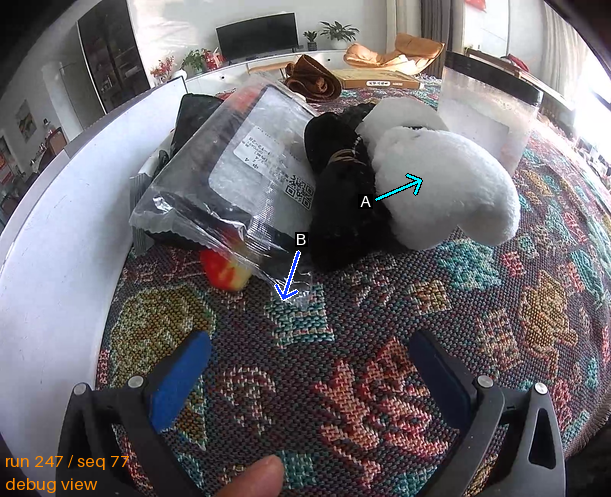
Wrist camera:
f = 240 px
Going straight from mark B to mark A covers 9.9 centimetres.
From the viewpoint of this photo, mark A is 10.3 centimetres away.
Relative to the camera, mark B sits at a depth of 13.5 centimetres.
